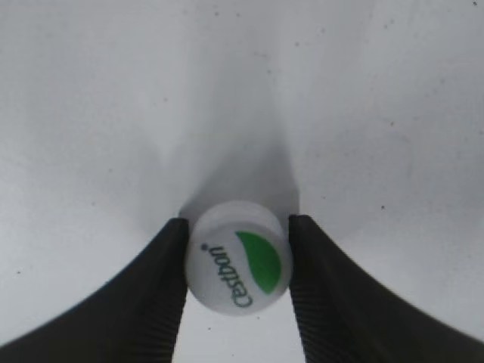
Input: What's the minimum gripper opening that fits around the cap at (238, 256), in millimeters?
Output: 30 mm.
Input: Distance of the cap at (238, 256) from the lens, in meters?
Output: 0.10 m.
